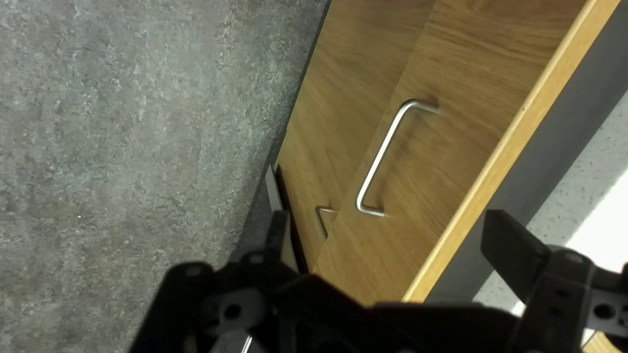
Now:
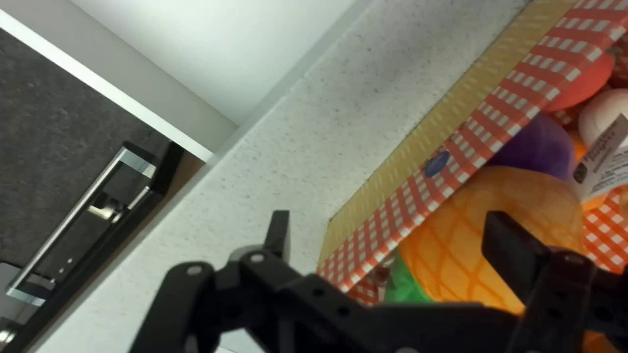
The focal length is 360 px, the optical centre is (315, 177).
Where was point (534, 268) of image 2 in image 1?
on the gripper
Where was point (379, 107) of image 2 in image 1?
hidden
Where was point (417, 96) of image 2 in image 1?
hidden
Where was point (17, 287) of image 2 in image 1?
out of view
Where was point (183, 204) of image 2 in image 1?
out of view
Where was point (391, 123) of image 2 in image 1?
hidden
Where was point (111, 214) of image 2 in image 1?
out of view
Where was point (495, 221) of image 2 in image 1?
on the gripper
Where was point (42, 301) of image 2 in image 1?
out of view
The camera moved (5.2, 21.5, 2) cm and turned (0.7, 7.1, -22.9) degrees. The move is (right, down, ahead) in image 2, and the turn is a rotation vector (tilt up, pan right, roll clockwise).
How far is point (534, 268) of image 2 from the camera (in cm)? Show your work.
Same point in image 1: it moves with the camera, so can't triangulate
Depth: about 12.3 cm
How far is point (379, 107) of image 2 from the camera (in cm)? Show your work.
Same point in image 1: hidden, so can't triangulate
Depth: about 25.8 cm
